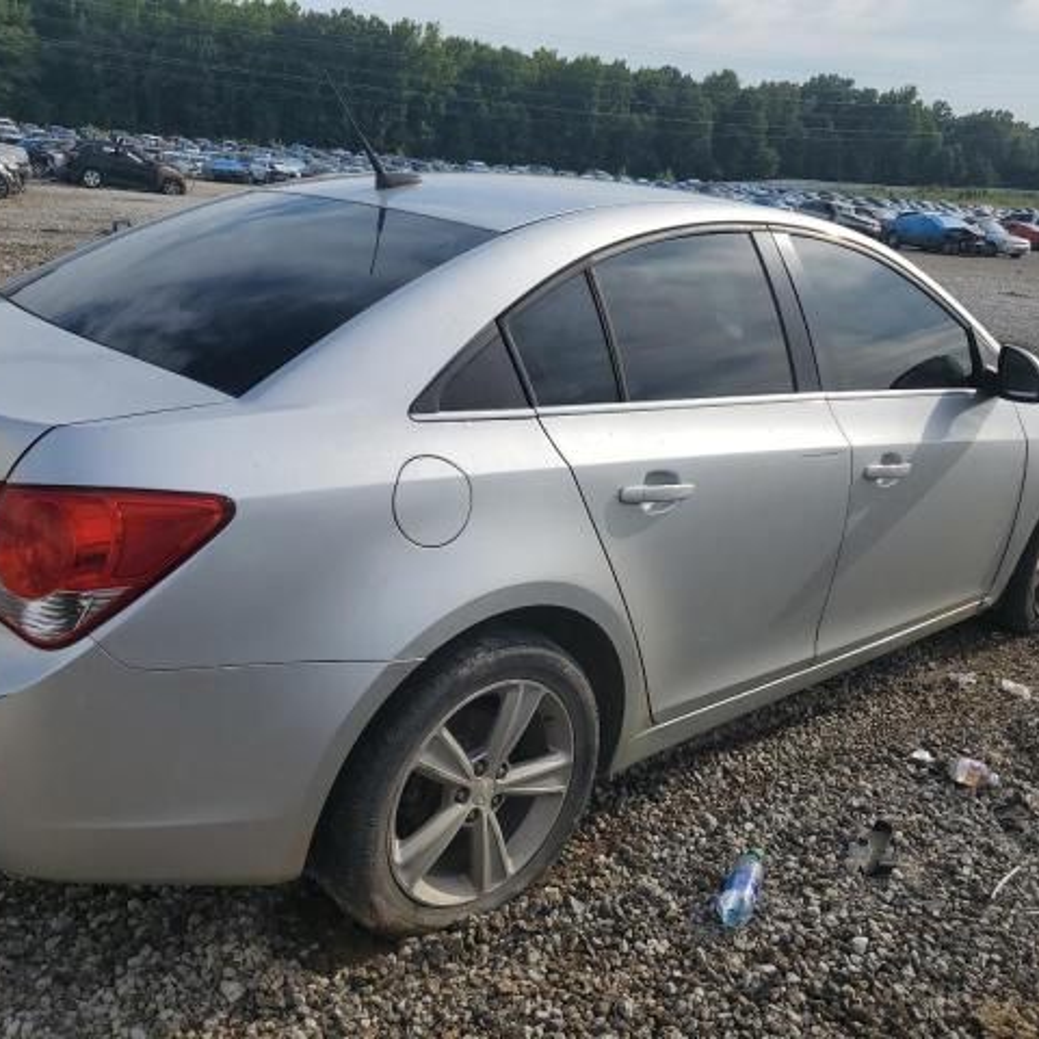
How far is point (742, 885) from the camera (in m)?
2.908
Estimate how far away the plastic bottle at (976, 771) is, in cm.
365.9
